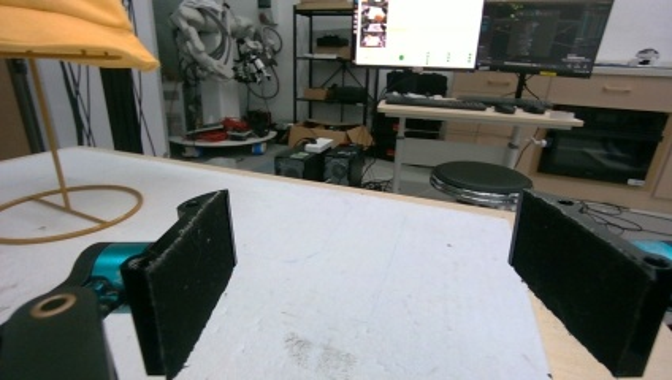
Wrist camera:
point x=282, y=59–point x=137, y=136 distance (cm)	241
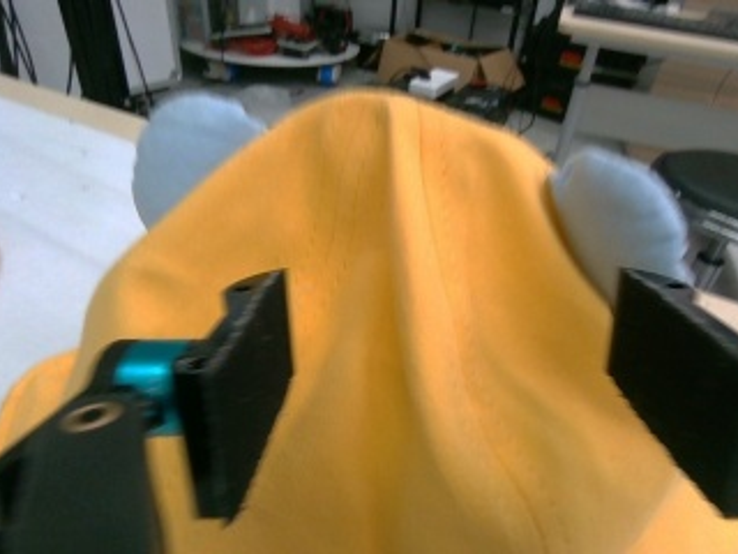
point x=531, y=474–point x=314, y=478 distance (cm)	4
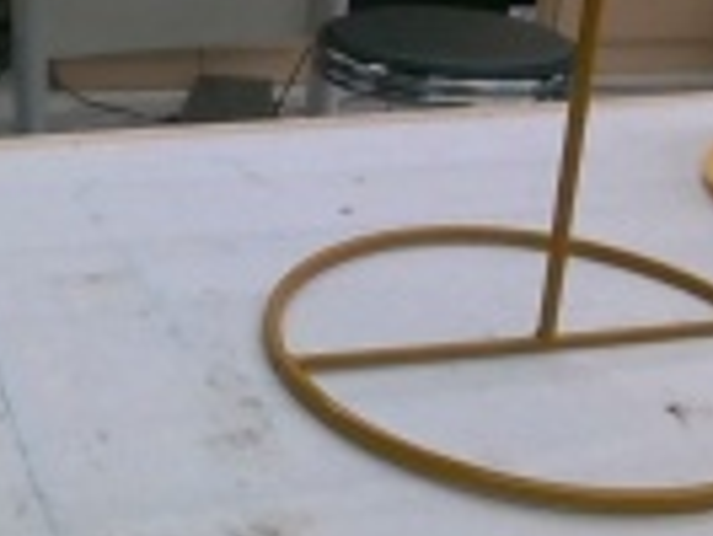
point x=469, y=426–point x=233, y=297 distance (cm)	9
